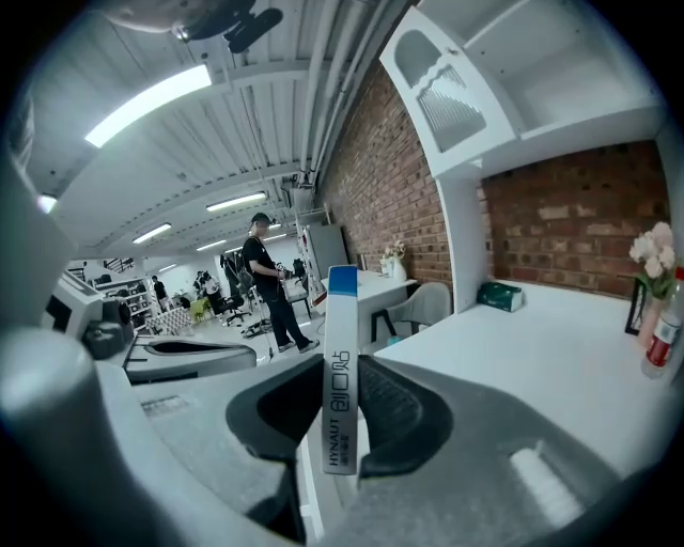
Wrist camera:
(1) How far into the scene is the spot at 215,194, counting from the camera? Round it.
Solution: 8 feet
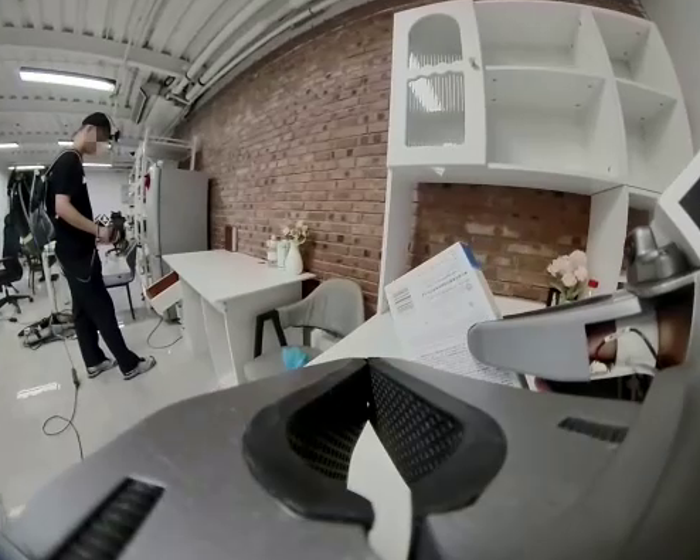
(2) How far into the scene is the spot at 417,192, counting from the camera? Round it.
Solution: 3 feet
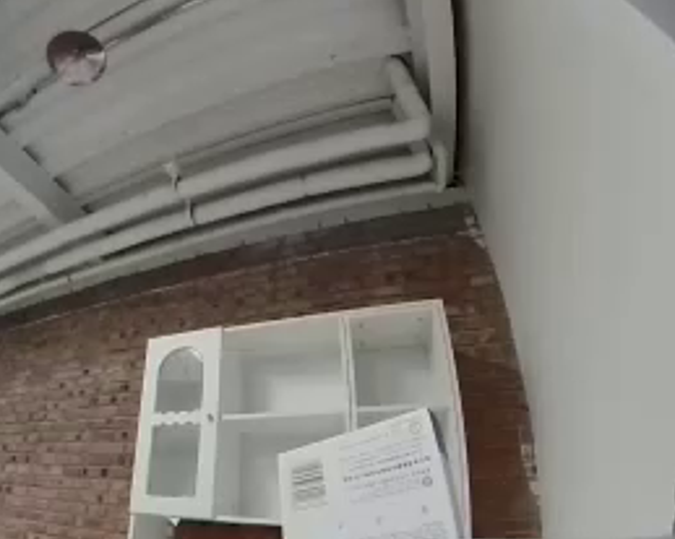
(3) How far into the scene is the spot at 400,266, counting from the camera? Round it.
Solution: 6 feet
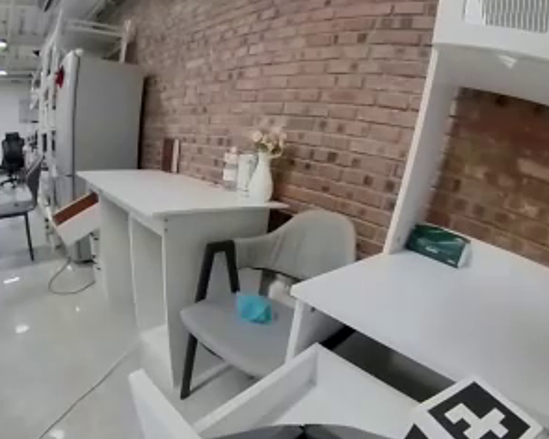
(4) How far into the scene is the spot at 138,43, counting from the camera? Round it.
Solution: 7 feet
